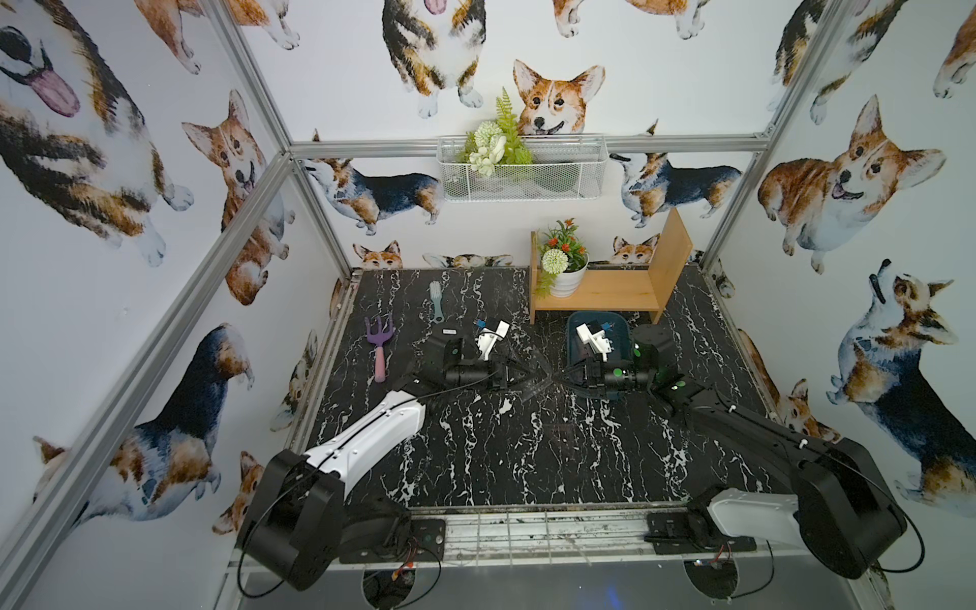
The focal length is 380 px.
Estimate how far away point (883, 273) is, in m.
0.693
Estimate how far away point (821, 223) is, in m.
0.830
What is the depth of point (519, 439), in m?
0.886
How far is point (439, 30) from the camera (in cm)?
77.0
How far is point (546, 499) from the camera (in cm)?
80.6
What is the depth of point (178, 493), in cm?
62.3
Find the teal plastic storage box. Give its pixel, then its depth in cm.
(615, 323), 101.9 cm
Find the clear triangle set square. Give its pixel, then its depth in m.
(552, 381), 0.981 m
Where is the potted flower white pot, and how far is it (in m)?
(565, 260), 0.941 m
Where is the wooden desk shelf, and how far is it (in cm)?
(651, 289), 109.1 cm
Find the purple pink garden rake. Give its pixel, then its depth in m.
(380, 337), 1.071 m
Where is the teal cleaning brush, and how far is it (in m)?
(435, 290), 1.174 m
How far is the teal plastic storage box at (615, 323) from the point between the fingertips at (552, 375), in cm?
34.4
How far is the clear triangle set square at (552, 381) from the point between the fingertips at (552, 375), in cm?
24.0
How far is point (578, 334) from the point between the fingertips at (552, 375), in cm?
9.9
